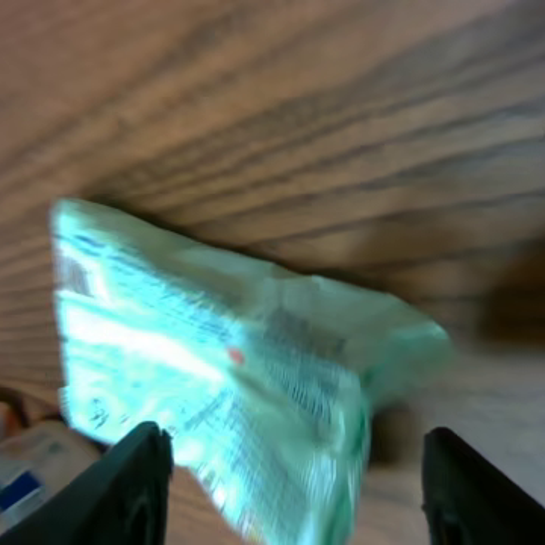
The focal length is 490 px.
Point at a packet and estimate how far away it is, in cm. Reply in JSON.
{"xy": [239, 350], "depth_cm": 11.7}
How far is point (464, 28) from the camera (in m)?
0.092
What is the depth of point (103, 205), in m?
0.158
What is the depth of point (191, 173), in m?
0.136
